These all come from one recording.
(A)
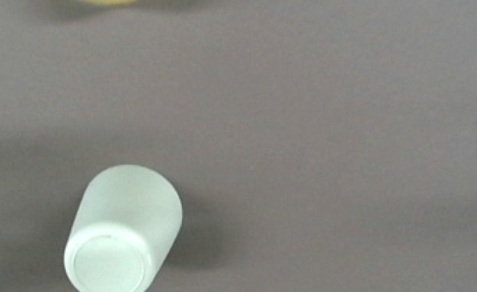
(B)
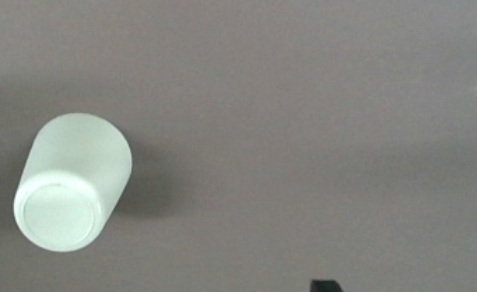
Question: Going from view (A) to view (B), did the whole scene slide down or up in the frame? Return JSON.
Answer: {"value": "up"}

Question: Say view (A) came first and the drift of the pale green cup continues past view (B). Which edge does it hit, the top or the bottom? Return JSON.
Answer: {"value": "the top"}

